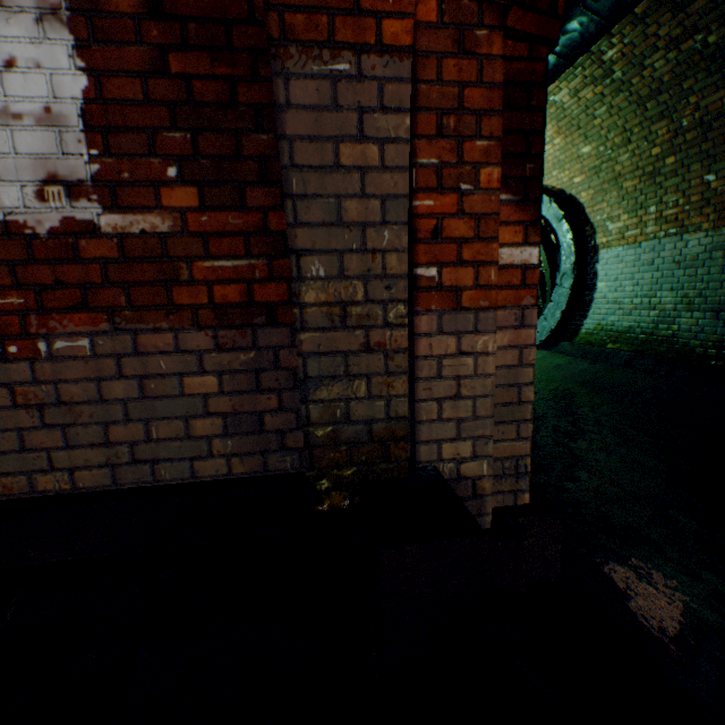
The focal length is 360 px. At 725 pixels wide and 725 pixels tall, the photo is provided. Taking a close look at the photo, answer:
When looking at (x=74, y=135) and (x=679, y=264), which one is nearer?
(x=74, y=135)

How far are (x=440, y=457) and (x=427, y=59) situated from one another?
156 centimetres

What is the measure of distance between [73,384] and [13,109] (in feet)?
3.26

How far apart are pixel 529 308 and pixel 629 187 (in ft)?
18.0

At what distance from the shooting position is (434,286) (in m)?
1.47

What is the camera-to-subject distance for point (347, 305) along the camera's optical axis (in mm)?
1348

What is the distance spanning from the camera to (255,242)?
4.75ft

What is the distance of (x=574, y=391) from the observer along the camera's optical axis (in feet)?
18.3

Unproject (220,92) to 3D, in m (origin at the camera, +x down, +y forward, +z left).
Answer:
(-1.00, 1.35, 0.53)

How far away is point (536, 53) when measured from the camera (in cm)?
153

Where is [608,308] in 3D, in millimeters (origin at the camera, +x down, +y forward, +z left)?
(-907, 6109, -4152)

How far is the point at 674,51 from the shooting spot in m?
4.07

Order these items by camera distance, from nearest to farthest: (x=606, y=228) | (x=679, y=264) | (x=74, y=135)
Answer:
(x=74, y=135) < (x=679, y=264) < (x=606, y=228)

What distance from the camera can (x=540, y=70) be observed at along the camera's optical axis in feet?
5.06

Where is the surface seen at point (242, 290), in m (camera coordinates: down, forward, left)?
(-0.29, 1.47, 0.48)

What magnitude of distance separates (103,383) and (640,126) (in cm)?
678

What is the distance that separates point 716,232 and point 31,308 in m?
6.49

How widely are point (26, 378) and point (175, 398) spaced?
1.80 ft

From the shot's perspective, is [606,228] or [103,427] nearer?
[103,427]

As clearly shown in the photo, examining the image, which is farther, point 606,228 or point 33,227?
point 606,228

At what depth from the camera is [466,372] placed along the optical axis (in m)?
1.55

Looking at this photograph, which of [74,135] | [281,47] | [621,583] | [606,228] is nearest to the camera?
[281,47]

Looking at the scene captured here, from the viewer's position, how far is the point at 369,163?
1269 millimetres
